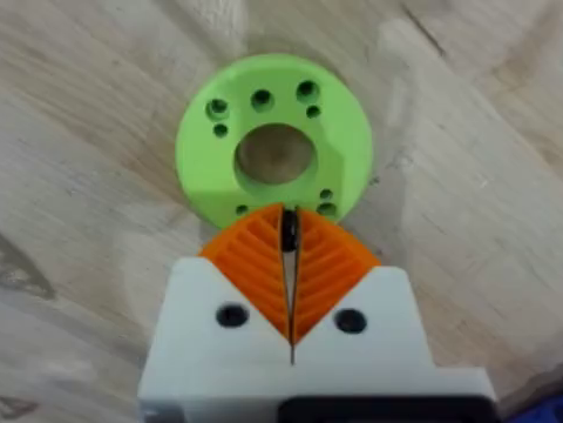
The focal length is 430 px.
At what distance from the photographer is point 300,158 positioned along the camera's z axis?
0.679 ft

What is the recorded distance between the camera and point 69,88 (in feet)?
0.61

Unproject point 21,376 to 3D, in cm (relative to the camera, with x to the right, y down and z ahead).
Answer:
(-16.4, 10.4, 27.2)

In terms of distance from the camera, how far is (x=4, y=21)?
17.2cm

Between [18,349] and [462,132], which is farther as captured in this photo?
[18,349]

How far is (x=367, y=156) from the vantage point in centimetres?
19.1

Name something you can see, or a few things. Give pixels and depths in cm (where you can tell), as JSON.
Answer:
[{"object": "lime-green round plastic holder disc", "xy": [273, 142], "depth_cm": 20.2}, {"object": "tiny dark screw", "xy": [287, 230]}]

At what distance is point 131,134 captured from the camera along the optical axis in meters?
0.20

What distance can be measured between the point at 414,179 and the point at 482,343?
5.46 inches

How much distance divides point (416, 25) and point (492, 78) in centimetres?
4.5

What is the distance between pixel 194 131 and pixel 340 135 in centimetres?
6.3

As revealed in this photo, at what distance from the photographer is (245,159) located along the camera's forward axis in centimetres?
20.4

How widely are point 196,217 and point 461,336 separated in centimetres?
18.8

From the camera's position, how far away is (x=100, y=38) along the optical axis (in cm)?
17.7

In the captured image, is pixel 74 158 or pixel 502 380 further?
pixel 502 380

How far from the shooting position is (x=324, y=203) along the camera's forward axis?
0.21 metres

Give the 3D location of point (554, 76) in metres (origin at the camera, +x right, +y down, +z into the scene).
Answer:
(0.127, -0.063, 0.198)

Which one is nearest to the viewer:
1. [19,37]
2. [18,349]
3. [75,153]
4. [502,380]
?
[19,37]
